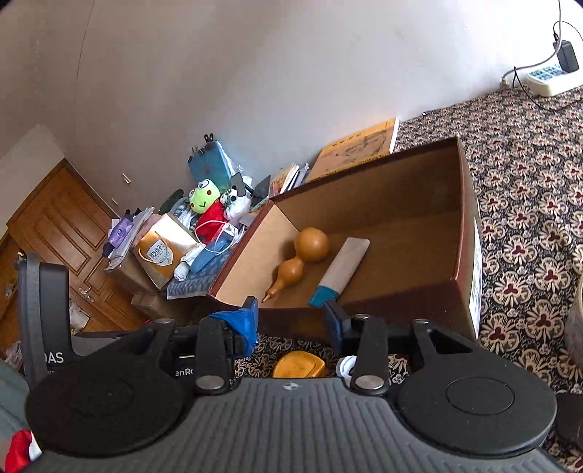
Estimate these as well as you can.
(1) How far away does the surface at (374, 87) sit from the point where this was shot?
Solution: 59.0 cm
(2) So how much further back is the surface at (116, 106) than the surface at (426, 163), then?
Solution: 75.5 cm
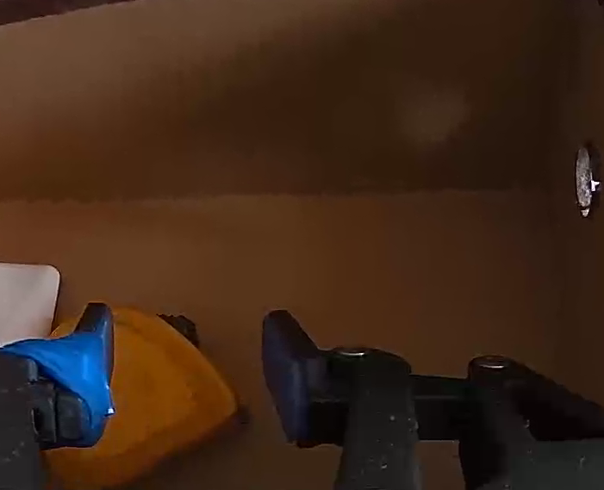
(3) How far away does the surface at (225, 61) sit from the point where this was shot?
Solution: 17.2 cm
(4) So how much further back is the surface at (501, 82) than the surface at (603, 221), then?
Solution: 4.0 cm
